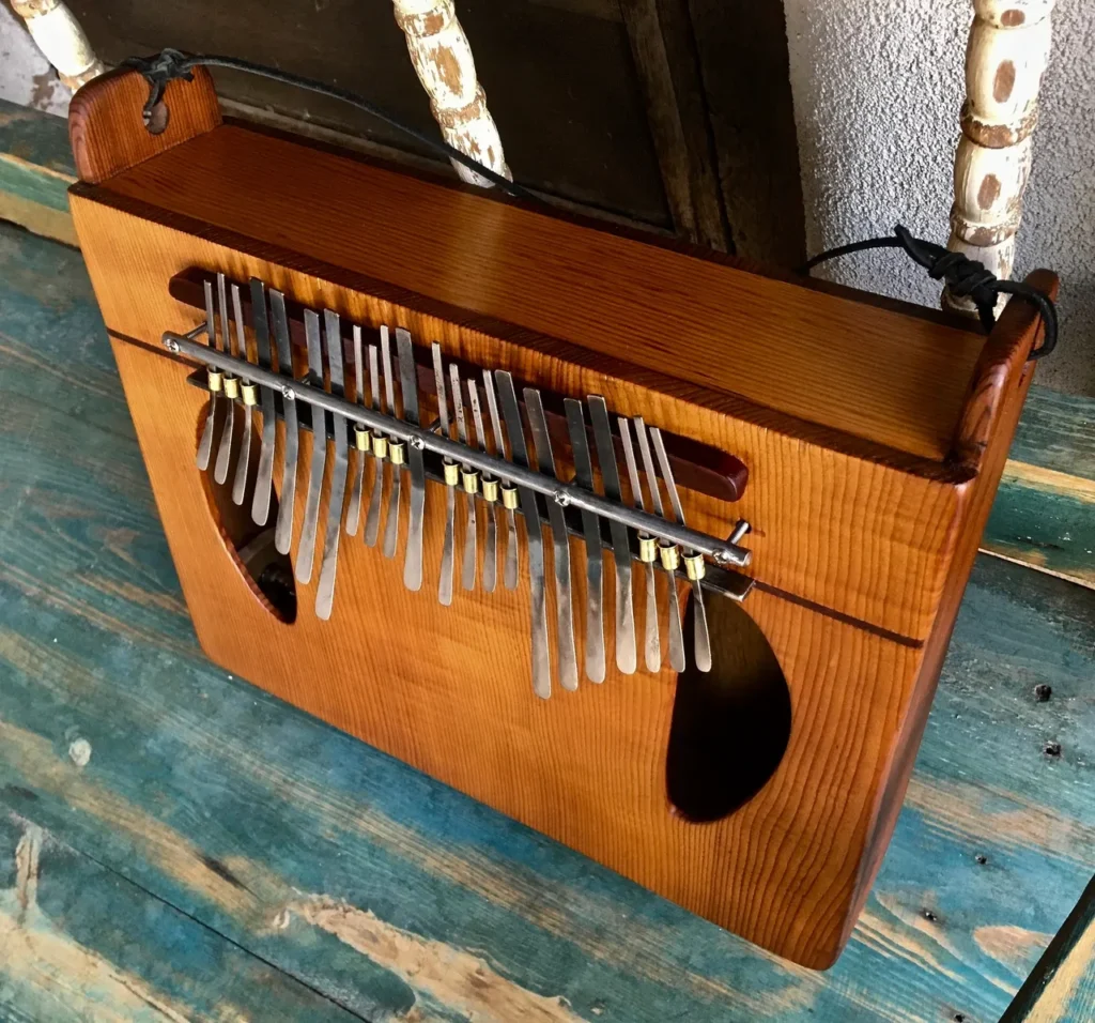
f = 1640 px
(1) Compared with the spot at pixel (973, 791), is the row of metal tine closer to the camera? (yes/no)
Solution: yes
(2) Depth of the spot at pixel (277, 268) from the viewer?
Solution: 63.9 cm
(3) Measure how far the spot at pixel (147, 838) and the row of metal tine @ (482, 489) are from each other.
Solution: 27.4 cm
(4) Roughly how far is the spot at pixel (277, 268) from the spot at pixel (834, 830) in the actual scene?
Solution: 30.6 cm
